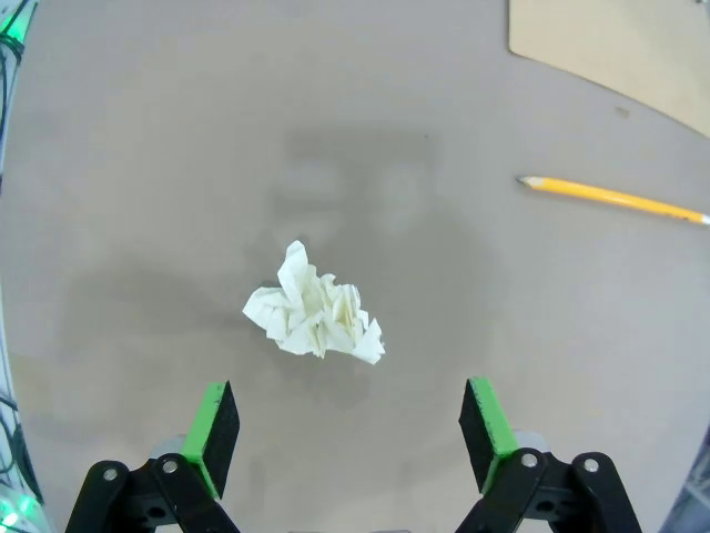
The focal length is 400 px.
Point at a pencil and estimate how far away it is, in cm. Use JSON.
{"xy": [536, 182], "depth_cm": 20.8}
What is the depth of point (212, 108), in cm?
19.5
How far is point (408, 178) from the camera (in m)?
0.207
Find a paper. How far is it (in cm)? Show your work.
Location: (312, 315)
Endpoints: (294, 352), (349, 284)
Size in pixels = √((349 − 294)² + (352 − 284)²) = 87 px
Actual size ≈ 4.4 cm
Distance = focal length × actual size ÷ size in pixels = 400 × 4.4 ÷ 87 = 20.2 cm
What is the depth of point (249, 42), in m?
0.191
